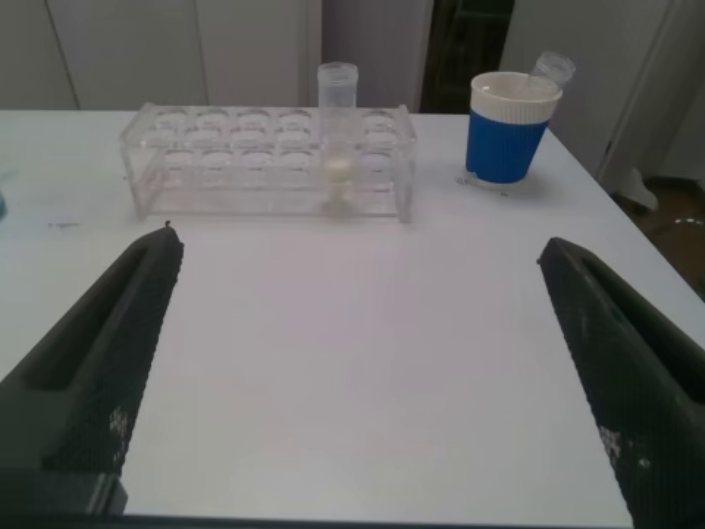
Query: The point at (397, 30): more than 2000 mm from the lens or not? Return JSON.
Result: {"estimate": false}
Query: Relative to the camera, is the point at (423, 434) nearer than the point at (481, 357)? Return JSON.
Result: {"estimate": true}
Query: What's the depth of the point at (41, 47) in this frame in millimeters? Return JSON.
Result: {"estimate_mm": 1251}
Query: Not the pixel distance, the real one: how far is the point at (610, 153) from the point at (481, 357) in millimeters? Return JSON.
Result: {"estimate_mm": 1533}
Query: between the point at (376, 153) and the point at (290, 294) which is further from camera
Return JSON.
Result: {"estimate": "point at (376, 153)"}
